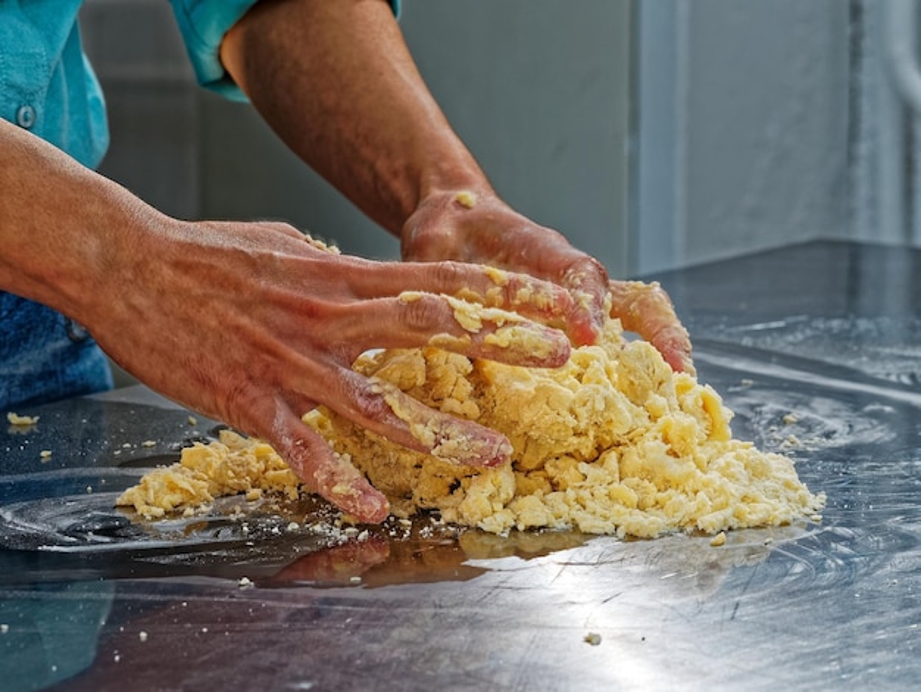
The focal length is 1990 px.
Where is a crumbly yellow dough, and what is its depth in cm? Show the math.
Location: (555, 438)
Edges: (143, 479), (790, 461)
Size in the image = sqrt((790 - 143)**2 + (479 - 461)**2) = 647 px
Actual size ~ 25.0 cm
Depth = focal length * actual size / size in the image = 1990 * 25.0 / 647 = 76.9 cm
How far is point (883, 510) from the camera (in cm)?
75.6
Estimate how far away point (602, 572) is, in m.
0.692
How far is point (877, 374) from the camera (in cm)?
98.8
